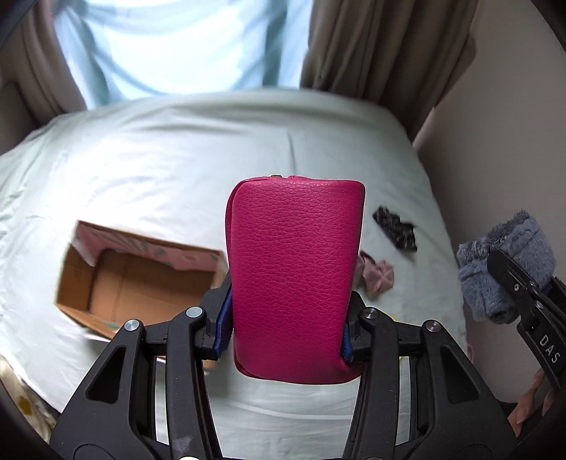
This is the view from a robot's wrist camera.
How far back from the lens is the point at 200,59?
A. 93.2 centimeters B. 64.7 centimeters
B. 64.7 centimeters
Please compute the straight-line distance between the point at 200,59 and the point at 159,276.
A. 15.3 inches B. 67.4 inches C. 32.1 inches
C. 32.1 inches
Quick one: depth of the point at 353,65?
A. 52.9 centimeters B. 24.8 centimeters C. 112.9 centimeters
A. 52.9 centimeters
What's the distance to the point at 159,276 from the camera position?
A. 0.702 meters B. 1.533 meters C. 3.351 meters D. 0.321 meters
D. 0.321 meters
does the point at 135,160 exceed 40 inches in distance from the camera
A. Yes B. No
B. No
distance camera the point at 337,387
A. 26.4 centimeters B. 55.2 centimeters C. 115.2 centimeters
A. 26.4 centimeters
